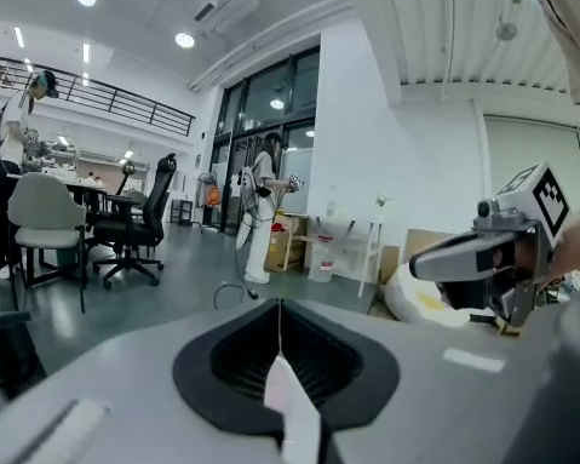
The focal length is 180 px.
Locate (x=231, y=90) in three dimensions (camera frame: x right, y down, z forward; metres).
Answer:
(-1.843, -4.422, 4.608)

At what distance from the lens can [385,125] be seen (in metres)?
2.152

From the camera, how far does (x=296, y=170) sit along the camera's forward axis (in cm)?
347.7

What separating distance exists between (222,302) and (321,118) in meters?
2.988

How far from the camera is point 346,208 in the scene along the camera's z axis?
2.549 m

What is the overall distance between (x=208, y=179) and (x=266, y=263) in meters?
3.037

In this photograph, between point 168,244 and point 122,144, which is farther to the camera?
point 122,144

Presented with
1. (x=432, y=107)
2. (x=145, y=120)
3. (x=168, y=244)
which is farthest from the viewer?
(x=145, y=120)

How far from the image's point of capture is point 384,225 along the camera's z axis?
227.3cm

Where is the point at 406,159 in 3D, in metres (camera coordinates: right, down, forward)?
(1.540, -0.929, 2.056)

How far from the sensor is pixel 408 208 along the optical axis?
6.869 ft

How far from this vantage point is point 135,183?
237.60 inches

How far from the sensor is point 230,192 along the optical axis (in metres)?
4.549

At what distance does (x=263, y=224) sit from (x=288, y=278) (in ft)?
2.558

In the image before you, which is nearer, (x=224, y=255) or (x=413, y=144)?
(x=413, y=144)

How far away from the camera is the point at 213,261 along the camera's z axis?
2.333 meters

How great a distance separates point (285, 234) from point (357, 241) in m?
0.967

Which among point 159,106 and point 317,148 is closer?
point 317,148

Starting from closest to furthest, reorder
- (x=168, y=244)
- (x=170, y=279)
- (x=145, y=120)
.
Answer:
(x=170, y=279) → (x=168, y=244) → (x=145, y=120)

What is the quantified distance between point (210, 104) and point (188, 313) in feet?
19.808

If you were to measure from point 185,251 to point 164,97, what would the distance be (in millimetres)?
5372

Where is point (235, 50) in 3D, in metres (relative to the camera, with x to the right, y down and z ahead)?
(-1.443, -4.725, 3.342)

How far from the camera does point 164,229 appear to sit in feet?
12.912
